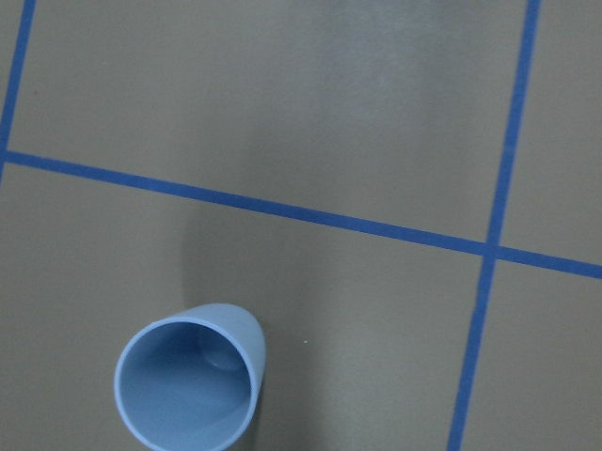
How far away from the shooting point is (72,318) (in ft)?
1.16

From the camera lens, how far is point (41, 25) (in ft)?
1.18

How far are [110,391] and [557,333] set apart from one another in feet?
1.18

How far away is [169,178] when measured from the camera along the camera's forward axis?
0.35 metres

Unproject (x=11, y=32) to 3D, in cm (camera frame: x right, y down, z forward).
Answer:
(-24.2, -16.0, 36.0)

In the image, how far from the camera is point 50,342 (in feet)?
1.17

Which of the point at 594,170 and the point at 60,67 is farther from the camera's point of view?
the point at 60,67

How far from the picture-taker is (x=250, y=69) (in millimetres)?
351

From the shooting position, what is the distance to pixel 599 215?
33.6 cm

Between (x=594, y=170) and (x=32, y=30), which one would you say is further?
(x=32, y=30)

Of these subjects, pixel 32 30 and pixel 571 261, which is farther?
pixel 32 30

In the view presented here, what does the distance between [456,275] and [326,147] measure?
0.14 m

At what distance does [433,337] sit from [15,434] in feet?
1.15

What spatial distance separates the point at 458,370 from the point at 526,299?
7.7 centimetres

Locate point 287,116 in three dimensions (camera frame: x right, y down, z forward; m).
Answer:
(-0.011, -0.087, 0.349)

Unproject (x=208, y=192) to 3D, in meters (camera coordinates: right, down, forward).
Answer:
(-0.075, -0.026, 0.350)

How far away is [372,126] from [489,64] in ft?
0.34

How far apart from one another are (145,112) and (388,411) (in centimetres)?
31.0

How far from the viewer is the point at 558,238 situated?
337 mm

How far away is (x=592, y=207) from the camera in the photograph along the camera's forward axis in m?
0.34

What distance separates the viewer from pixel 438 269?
0.34 meters
